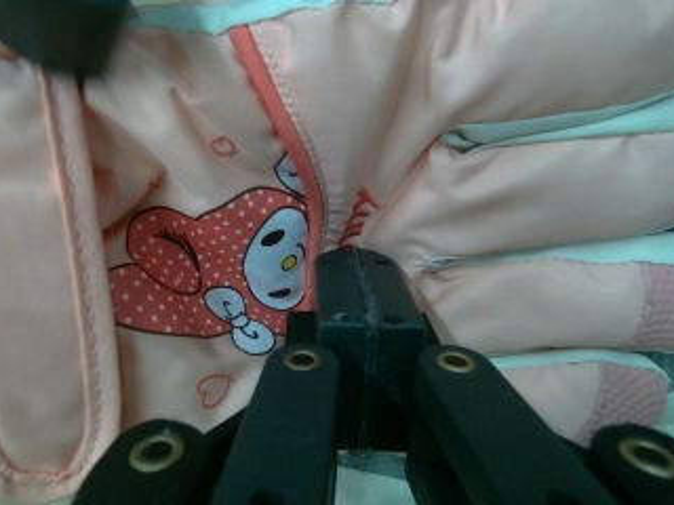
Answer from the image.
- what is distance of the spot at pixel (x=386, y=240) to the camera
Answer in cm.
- Somewhere near 13.5 centimeters.
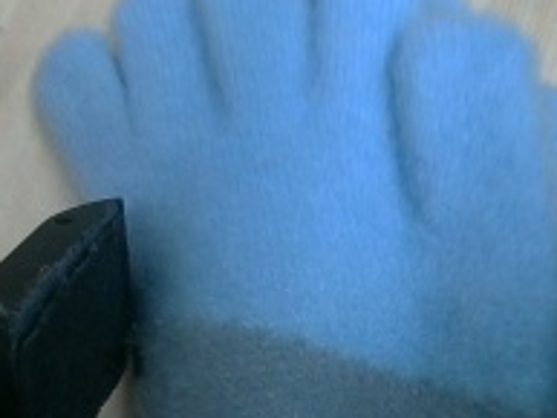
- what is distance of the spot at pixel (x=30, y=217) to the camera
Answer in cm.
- Somewhere near 11.8 centimeters.
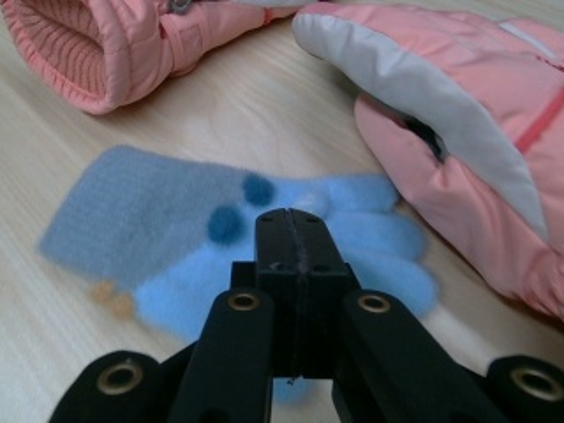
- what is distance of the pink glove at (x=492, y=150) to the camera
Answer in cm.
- Somewhere near 11.2 centimeters.
